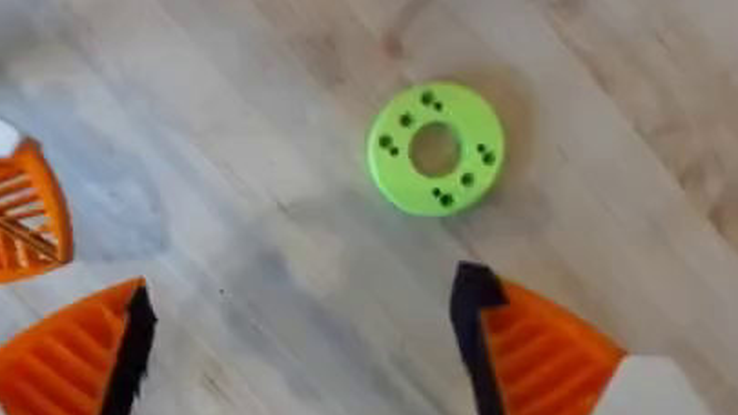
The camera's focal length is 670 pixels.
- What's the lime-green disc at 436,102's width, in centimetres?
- 8.9 centimetres
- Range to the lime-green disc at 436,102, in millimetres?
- 445 millimetres
